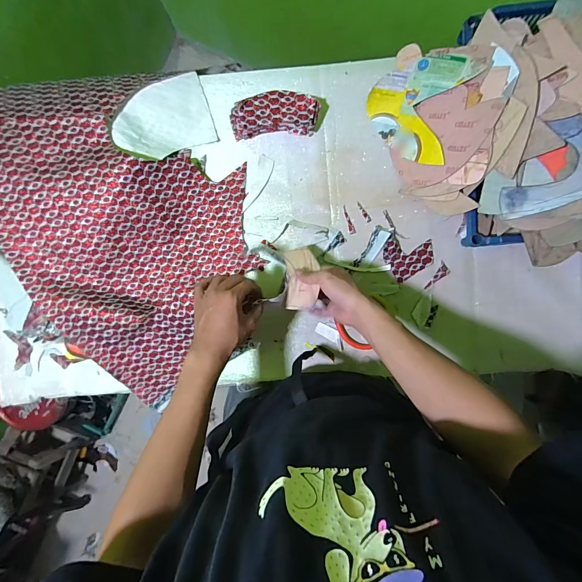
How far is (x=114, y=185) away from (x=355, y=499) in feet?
1.913

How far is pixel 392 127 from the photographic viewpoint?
0.616m

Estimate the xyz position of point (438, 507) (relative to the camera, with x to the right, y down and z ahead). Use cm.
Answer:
(10.8, 15.8, 24.4)

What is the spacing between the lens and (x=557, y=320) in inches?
25.89

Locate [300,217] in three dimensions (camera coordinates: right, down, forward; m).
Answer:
(0.019, -0.140, 0.644)

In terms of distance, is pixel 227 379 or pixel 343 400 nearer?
pixel 343 400

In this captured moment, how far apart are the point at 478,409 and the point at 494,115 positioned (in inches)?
17.57

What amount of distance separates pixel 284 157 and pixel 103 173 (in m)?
0.319

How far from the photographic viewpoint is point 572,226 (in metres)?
0.521

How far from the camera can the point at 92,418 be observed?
1372mm

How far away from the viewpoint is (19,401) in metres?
0.668

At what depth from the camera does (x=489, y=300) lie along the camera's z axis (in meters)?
0.670

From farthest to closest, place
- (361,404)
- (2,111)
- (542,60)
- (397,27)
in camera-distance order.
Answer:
(397,27), (2,111), (542,60), (361,404)

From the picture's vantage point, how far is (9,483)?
103.3 cm

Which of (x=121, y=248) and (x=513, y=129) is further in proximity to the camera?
(x=121, y=248)

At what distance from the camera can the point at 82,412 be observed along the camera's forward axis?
134.5 centimetres

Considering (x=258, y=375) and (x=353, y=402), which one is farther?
(x=258, y=375)

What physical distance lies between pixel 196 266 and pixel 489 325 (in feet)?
1.870

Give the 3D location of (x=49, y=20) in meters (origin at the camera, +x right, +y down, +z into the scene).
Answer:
(-0.614, -0.687, 0.849)

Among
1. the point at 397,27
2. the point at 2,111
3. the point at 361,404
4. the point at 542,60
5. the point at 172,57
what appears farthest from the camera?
the point at 172,57

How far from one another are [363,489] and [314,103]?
0.591 metres

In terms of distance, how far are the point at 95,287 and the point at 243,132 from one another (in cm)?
39.3

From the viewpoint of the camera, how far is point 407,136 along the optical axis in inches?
23.80
